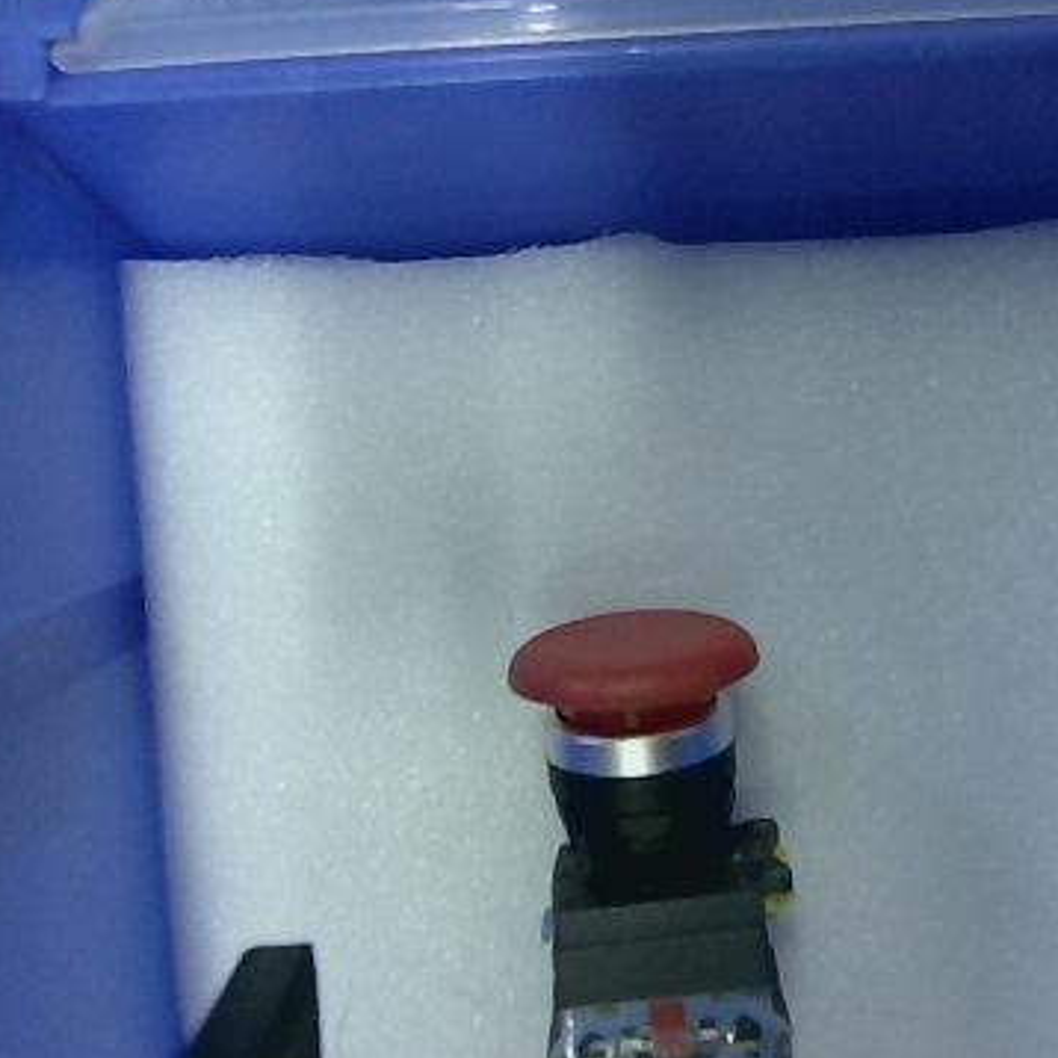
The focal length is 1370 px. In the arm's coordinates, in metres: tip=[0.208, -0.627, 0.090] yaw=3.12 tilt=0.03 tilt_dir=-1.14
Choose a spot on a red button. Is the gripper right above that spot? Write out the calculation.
Red button: pixel (639, 669)
Going straight down, the gripper lands at: (729, 838)
Gap right in the image ≈ -0.014 m
Gap up in the image ≈ 0.027 m
Image right, in the arm's axes = (cos(yaw), sin(yaw)) = (cos(3.12), sin(3.12)) = (-1.000, 0.022)
Image up, in the arm's axes = (-sin(yaw), cos(yaw)) = (-0.022, -1.000)
Move = gap right · image right + gap up · image up = -0.014 · (-1.000, 0.022) + 0.027 · (-0.022, -1.000) = (0.013, -0.027) m
Goal = tip + move = (0.208, -0.627) + (0.013, -0.027) = (0.221, -0.654) m
Length of the move = √(0.013² + (-0.027)²) = 0.030 m
Lined up (within 0.02 m)? 0.030 ≥ 0.02, so no
